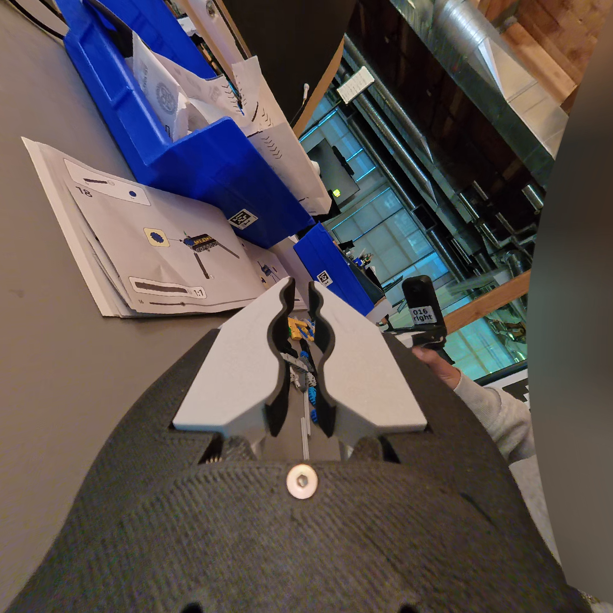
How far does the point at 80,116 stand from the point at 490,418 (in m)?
0.574

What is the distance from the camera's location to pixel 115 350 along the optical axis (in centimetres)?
13.0

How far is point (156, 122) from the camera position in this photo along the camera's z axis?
0.206 metres

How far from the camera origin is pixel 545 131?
2147 mm

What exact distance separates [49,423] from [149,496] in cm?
7.9

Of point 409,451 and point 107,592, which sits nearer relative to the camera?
point 107,592

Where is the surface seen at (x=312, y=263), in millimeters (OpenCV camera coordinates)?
(16, -120, 722)

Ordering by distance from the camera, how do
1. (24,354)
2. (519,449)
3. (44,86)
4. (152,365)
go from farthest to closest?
(519,449) > (44,86) > (152,365) > (24,354)

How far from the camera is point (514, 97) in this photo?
7.220 ft

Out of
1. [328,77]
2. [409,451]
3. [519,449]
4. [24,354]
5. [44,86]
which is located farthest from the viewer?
[328,77]

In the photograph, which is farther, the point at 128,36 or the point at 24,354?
the point at 128,36

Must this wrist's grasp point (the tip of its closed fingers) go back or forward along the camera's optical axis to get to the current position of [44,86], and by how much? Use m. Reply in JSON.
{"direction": "forward", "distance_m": 0.044}

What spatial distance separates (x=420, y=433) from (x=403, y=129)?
5.958m

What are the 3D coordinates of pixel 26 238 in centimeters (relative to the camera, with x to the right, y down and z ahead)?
(-13.4, -3.2, 12.3)

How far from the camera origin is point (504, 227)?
13.024ft

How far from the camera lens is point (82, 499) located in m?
0.051

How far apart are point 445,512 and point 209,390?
0.197ft

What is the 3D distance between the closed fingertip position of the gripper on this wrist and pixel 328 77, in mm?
560

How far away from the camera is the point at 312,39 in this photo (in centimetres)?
42.8

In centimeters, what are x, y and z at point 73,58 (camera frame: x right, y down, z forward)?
(-21.9, -23.4, 24.3)

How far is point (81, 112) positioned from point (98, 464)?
0.975ft

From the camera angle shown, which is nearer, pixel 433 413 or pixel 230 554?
pixel 230 554

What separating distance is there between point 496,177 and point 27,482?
16.094ft

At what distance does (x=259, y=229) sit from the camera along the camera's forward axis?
39.2 centimetres

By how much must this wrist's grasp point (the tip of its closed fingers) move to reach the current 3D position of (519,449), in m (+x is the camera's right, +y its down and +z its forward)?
(0.298, 0.214, 0.207)

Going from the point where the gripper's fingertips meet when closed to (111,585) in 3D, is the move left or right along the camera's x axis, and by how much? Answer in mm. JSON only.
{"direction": "left", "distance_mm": 29}

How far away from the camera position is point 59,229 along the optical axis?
141mm
